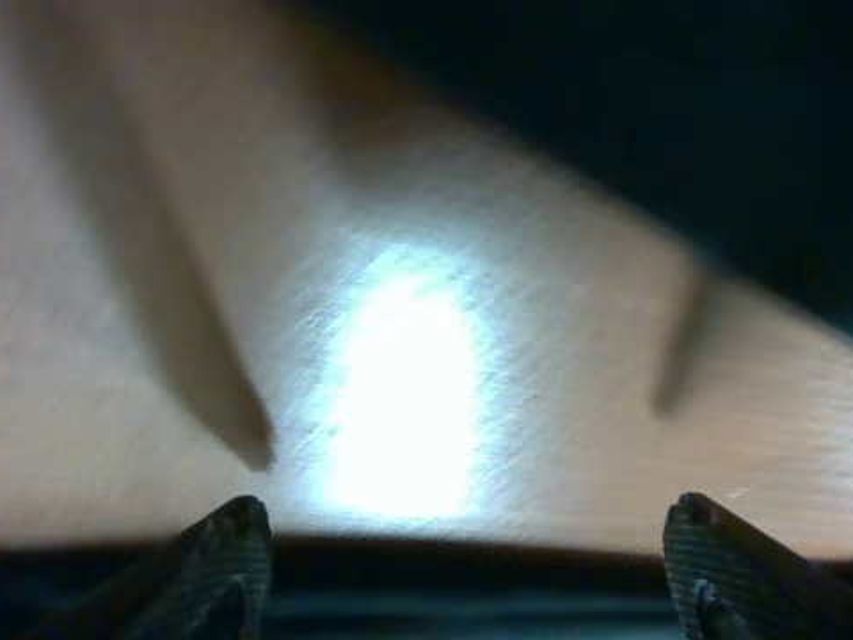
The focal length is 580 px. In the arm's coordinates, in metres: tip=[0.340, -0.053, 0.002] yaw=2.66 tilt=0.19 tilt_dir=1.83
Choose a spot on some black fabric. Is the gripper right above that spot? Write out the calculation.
Black fabric: pixel (811, 127)
Where the gripper would land: (455, 460)
Offset right in the image ≈ 0.049 m
Offset up in the image ≈ 0.060 m
Image right, in the arm's axes = (cos(yaw), sin(yaw)) = (cos(2.66), sin(2.66)) = (-0.886, 0.463)
Image up, in the arm's axes = (-sin(yaw), cos(yaw)) = (-0.463, -0.886)
Move = offset right * image right + offset up * image up = 0.049 * (-0.886, 0.463) + 0.060 * (-0.463, -0.886) = (-0.071, -0.030) m
Target = tip + move = (0.340, -0.053) + (-0.071, -0.030) = (0.269, -0.083) m
Distance to move = sqrt((-0.071)^2 + (-0.030)^2) = 0.077 m
Lined up (within 0.02 m)? 0.077 >= 0.02, so no
